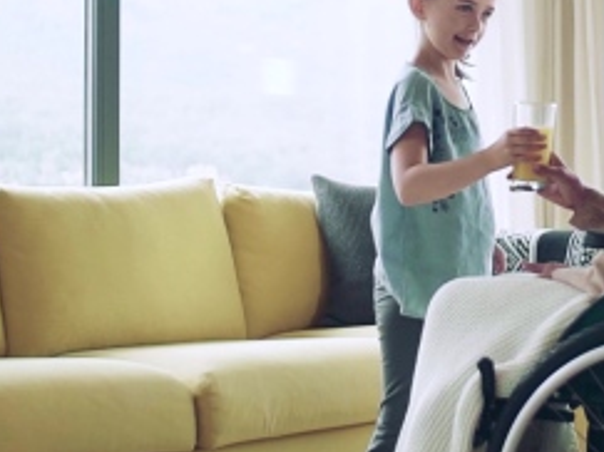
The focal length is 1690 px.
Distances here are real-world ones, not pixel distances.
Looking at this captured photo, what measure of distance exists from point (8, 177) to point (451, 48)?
1.89m

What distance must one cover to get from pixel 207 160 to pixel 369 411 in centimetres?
135

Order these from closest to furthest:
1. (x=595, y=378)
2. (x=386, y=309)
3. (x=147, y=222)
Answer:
(x=595, y=378), (x=386, y=309), (x=147, y=222)

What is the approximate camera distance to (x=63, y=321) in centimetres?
371

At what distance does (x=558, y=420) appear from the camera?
87.6 inches

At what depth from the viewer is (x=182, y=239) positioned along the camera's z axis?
4.03 metres

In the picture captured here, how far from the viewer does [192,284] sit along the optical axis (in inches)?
157

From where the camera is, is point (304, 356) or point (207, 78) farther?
point (207, 78)

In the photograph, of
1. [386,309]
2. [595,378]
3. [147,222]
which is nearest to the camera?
[595,378]

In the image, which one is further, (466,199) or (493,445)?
(466,199)

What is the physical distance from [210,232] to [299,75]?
42.5 inches

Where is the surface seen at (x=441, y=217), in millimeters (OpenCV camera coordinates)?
(226, -14, 2743)

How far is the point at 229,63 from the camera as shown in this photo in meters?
4.87

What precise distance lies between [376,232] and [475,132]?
0.23 metres

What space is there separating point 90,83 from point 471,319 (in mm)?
2335

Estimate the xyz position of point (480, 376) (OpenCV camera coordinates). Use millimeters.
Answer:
(238, 200, 2244)

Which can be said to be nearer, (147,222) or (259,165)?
(147,222)

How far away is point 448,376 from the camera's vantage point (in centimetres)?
231

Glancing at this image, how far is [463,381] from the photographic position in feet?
7.48

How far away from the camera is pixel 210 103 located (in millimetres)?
4810

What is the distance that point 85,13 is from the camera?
4.51 metres

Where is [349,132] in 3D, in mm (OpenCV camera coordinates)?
(145, -287, 5208)

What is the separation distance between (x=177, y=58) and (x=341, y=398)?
4.86 ft
